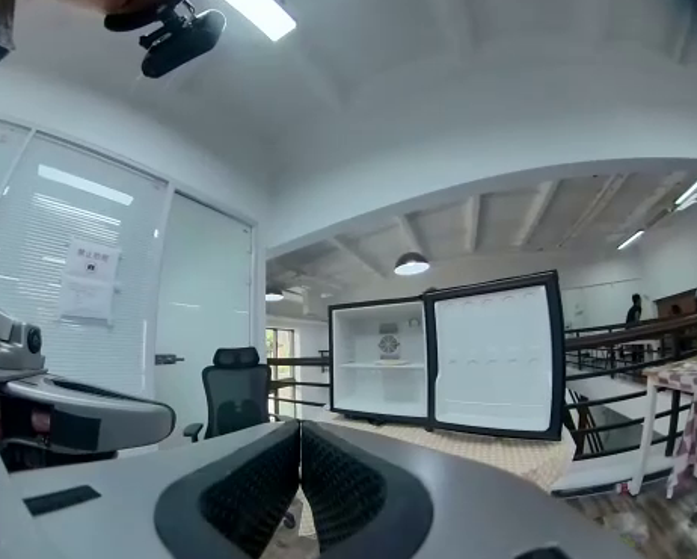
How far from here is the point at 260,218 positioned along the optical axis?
90.54 inches

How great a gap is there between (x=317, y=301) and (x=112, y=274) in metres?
4.224

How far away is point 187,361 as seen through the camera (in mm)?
1289

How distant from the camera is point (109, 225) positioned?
3.106 ft

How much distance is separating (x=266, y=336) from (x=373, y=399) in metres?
1.401

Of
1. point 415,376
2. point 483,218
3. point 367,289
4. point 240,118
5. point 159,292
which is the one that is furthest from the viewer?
point 367,289

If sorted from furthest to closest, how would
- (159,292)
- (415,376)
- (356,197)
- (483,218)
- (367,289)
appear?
(367,289) → (483,218) → (356,197) → (159,292) → (415,376)

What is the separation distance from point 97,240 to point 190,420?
1.378 m

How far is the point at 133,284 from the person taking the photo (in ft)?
3.426

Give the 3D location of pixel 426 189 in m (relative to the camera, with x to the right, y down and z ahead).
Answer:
(0.606, -0.692, 1.735)

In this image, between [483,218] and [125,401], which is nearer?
[125,401]

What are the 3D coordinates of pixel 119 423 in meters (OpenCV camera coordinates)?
(-0.112, 0.070, 0.064)

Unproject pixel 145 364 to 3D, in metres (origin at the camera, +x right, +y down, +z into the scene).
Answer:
(-1.240, 0.503, 0.989)

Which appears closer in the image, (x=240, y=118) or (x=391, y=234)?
(x=240, y=118)

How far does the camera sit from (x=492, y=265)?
14.162ft

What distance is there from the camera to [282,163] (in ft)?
8.560

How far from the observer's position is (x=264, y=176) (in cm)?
251.3

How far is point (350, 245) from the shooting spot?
4.434 meters

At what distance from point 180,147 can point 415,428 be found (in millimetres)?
2522

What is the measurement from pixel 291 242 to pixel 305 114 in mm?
1599

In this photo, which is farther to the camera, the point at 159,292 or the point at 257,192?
the point at 257,192

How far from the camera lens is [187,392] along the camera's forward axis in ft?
4.000

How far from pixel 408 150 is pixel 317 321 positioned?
12.660 ft
